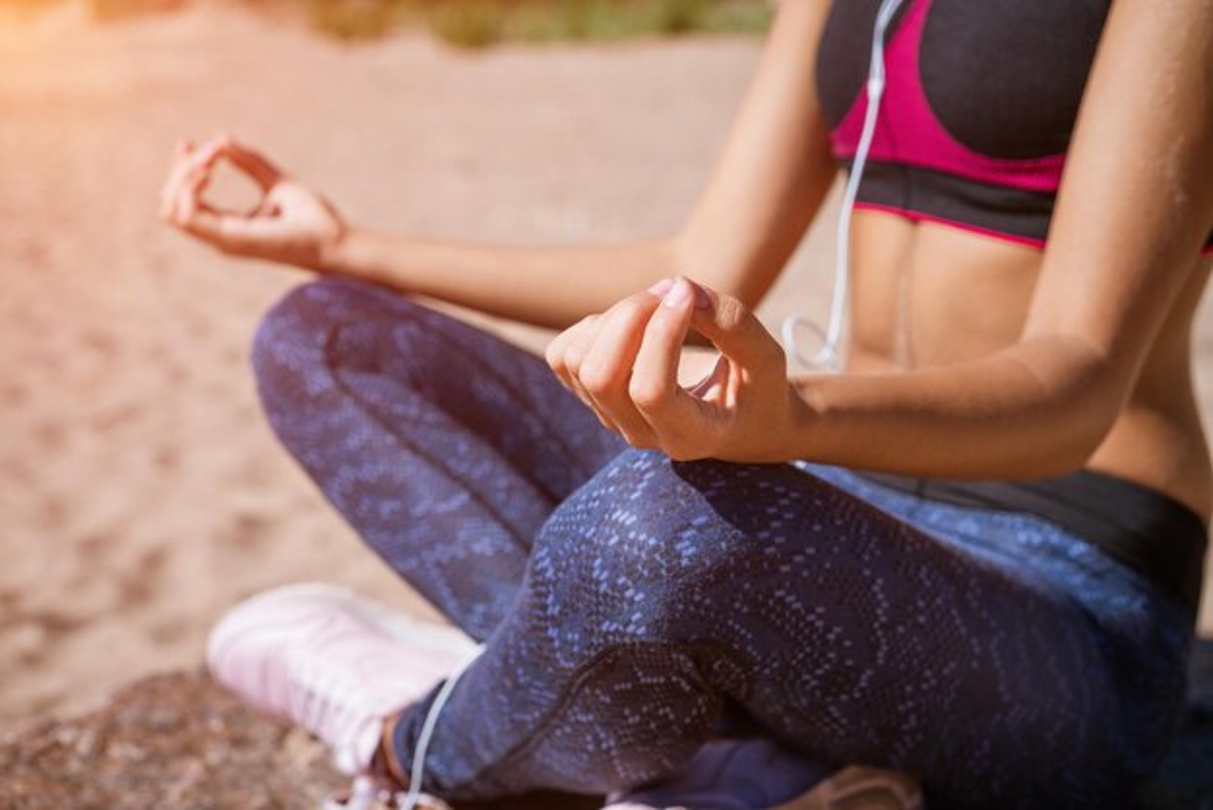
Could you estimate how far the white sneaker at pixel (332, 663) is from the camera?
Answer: 1.55 m.
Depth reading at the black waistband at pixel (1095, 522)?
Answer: 1.36 m.
